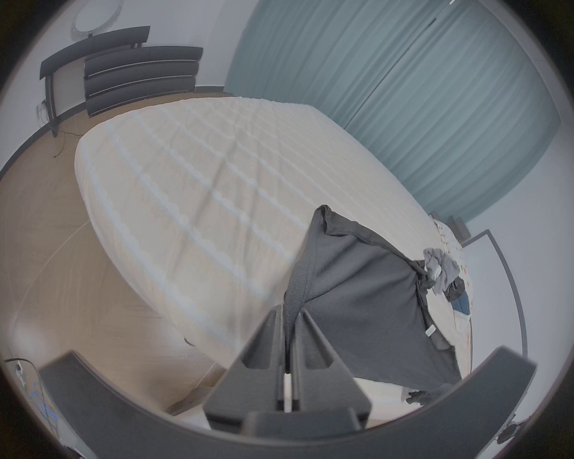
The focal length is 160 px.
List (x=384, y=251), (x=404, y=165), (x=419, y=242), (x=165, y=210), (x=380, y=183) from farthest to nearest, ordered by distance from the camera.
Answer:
(x=404, y=165)
(x=380, y=183)
(x=419, y=242)
(x=384, y=251)
(x=165, y=210)

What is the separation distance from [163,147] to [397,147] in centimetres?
168.1

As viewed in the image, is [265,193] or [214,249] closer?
[214,249]

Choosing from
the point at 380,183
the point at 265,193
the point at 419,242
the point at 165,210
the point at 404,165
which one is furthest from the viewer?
the point at 404,165

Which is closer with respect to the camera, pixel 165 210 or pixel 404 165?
pixel 165 210

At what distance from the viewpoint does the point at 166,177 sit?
0.215 metres

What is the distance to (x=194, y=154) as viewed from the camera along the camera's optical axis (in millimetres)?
263

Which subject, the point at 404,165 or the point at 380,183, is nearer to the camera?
the point at 380,183

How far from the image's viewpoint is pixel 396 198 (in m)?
0.733

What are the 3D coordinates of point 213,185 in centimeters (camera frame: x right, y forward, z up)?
(-12.8, 25.2, 7.8)

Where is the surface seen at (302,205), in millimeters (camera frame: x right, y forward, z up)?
(34, 328, 51)

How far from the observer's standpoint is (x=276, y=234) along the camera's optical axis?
26.3 centimetres

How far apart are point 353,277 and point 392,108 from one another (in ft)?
5.139

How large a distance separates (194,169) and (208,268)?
18.6cm

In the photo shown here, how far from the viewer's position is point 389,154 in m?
1.219

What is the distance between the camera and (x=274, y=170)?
0.347 metres

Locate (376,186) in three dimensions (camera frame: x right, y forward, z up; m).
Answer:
(0.418, 0.644, 0.198)

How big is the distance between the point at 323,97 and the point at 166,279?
1761 mm

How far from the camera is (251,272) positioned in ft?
0.694

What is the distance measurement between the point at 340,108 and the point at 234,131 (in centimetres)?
136.9

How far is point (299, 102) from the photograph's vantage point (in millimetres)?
1311

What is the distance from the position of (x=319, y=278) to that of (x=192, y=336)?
0.625 feet

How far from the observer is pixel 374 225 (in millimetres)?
438
